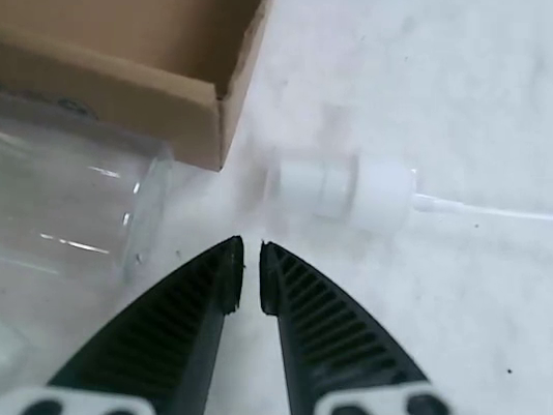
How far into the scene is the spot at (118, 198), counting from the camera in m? 0.149
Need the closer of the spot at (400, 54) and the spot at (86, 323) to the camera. spot at (86, 323)
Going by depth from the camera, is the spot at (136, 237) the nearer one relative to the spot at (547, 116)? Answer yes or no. yes
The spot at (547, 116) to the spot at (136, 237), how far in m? 0.151
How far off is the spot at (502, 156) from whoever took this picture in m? 0.166
